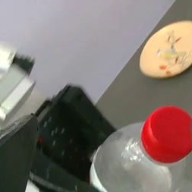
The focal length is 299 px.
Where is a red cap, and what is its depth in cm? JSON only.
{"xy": [168, 134], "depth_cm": 16.5}
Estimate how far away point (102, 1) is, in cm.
91.0
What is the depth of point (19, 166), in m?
0.120
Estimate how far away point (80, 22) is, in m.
0.888
